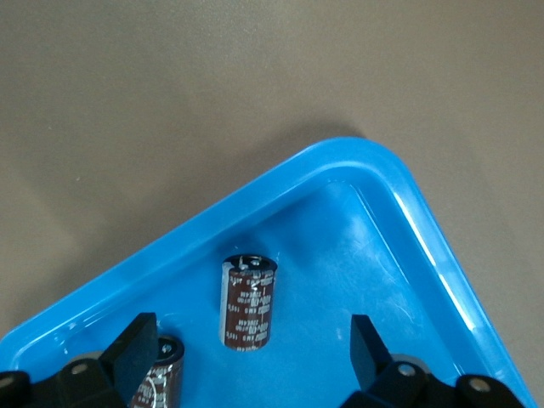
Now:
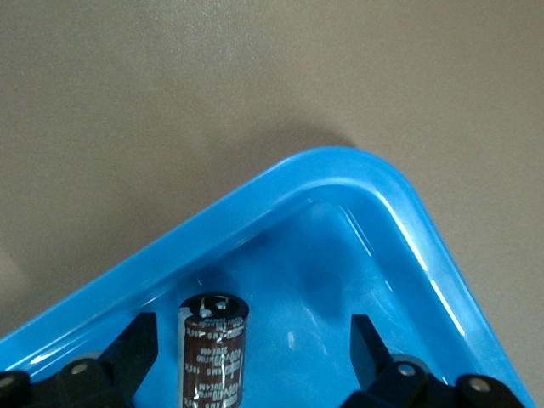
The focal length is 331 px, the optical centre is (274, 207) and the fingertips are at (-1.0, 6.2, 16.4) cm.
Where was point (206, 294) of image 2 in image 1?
[243, 254]
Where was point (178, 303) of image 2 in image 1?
[220, 260]
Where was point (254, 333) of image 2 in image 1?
[280, 287]
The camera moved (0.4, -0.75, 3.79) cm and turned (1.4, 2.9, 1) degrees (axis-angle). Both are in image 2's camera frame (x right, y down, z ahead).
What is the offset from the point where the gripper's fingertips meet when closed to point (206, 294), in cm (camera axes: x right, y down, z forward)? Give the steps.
Match in image 1: (243, 254)
Lens distortion: small
Corrected for the turn = (243, 254) rotated by (-1.4, -2.9, -1) degrees = (227, 263)
Shift in y = 263 − 294 = -31 px
Pixels from centre = 263 − 207 = 56 px
Depth = (focal length × move down − pixels from centre × move ahead) ÷ shift = (331 × (-0.75) − 56 × 3.79) ÷ (-31) = (-248.25 − 212.24) ÷ (-31) = -460.49 ÷ (-31) = 14.9 cm
Right of the camera = (x − centre x) × depth ÷ focal length = (206 − 274) × 14.9 ÷ 331 = -3.1 cm
Down from the camera = (y − centre y) × depth ÷ focal length = (294 − 207) × 14.9 ÷ 331 = 3.9 cm
Offset = (right, down, depth) − fingertips = (-3.1, 3.9, 14.9) − (-1.0, 6.2, 16.4) = (-2.1, -2.3, -1.5) cm
Between the fingers? no
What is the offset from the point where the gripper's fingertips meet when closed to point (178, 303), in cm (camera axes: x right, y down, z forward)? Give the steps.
Match in image 1: (220, 260)
Lens distortion: small
Corrected for the turn = (220, 260) rotated by (-1.4, -2.9, -1) degrees = (203, 270)
Shift in y = 270 − 303 = -33 px
Pixels from centre = 270 − 207 = 63 px
Depth = (focal length × move down − pixels from centre × move ahead) ÷ shift = (331 × (-0.75) − 63 × 3.79) ÷ (-33) = (-248.25 − 238.77) ÷ (-33) = -487.02 ÷ (-33) = 14.8 cm
Right of the camera = (x − centre x) × depth ÷ focal length = (178 − 274) × 14.8 ÷ 331 = -4.3 cm
Down from the camera = (y − centre y) × depth ÷ focal length = (303 − 207) × 14.8 ÷ 331 = 4.3 cm
Offset = (right, down, depth) − fingertips = (-4.3, 4.3, 14.8) − (-1.0, 6.2, 16.4) = (-3.3, -1.9, -1.6) cm
Between the fingers? no
